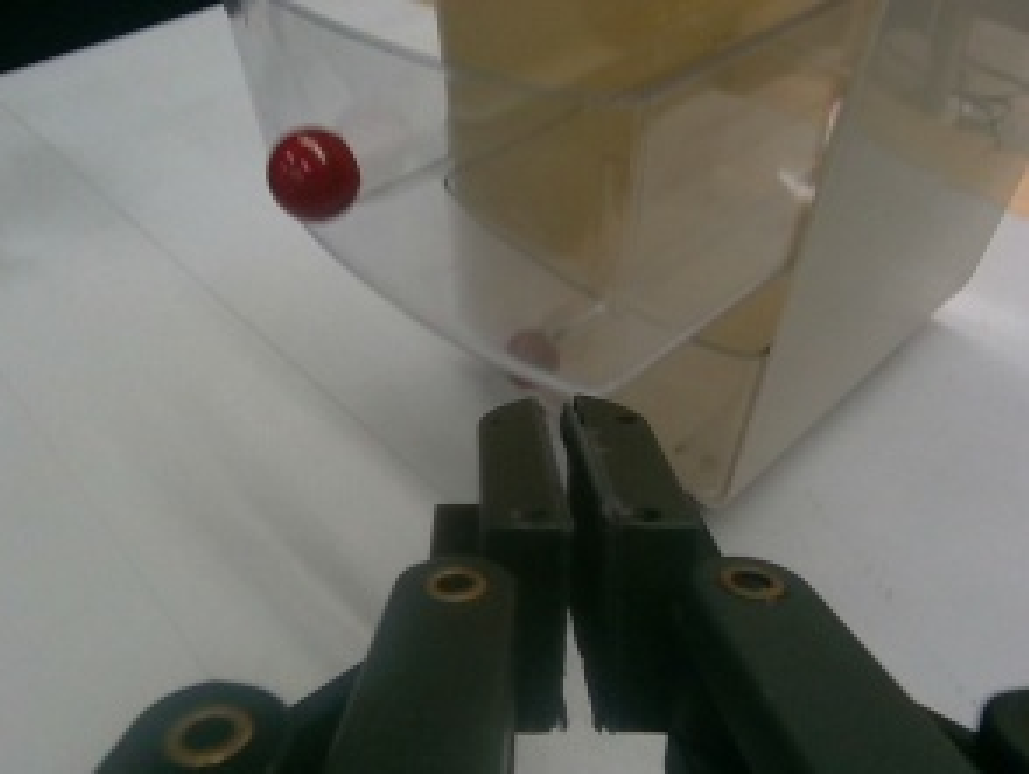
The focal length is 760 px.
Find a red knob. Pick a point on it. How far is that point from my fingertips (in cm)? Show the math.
Where the fingertips would meet: at (549, 463), depth ≈ 11.2 cm
Red knob: at (313, 162), depth ≈ 13.7 cm
Ahead = object depth − fingertip depth = 13.7 − 11.2 = 2.5 cm
Right of the fingertips ≈ -4.0 cm
Down from the fingertips ≈ -5.3 cm
Total distance = √(ahead² + right² + down²) = √(2.5² + (-4.0)² + (-5.3)²) = 7.1 cm
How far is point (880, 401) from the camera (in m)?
0.280
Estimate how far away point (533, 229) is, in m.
0.124
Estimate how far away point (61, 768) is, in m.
0.205
